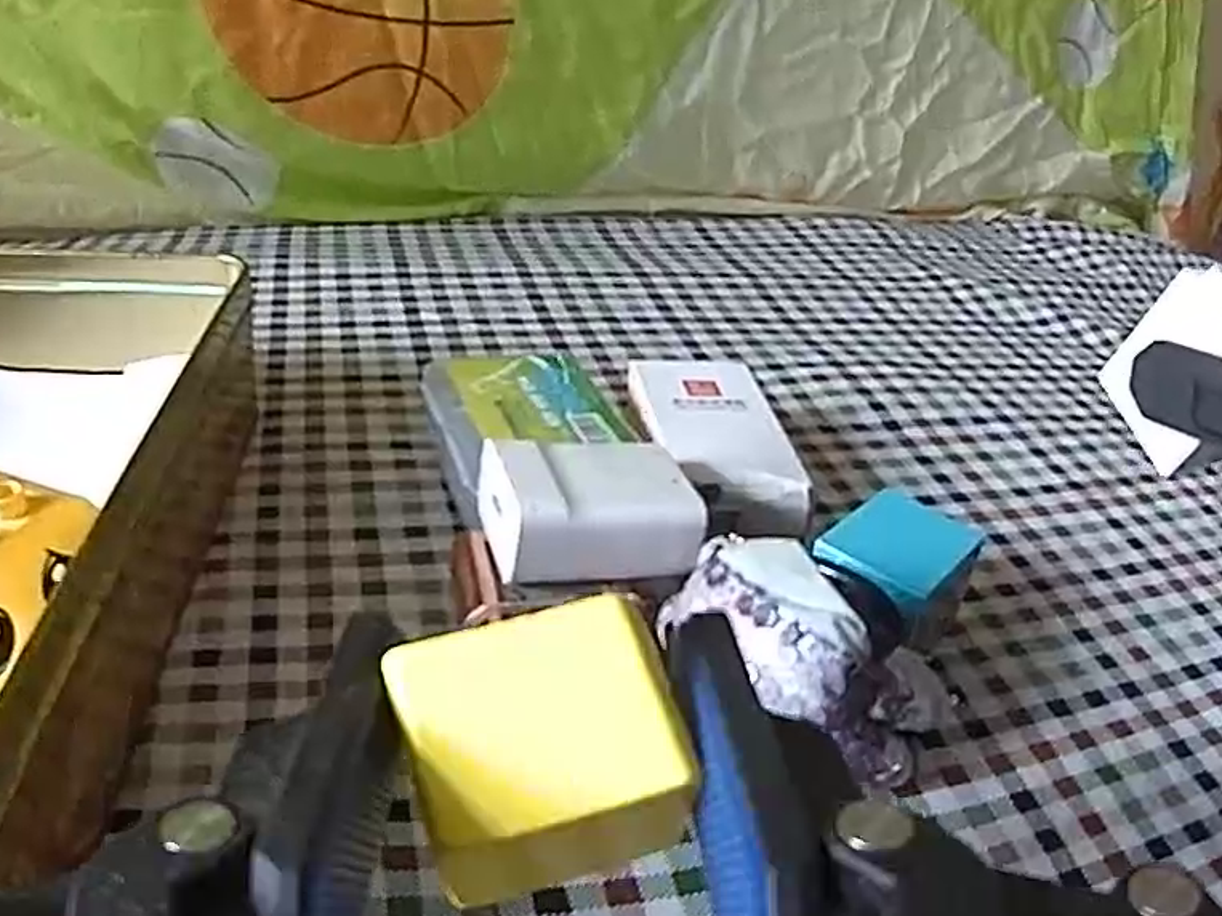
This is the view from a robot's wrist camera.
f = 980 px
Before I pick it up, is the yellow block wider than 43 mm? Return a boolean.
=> False
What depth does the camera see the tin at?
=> About 226 mm
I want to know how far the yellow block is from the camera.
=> About 98 mm
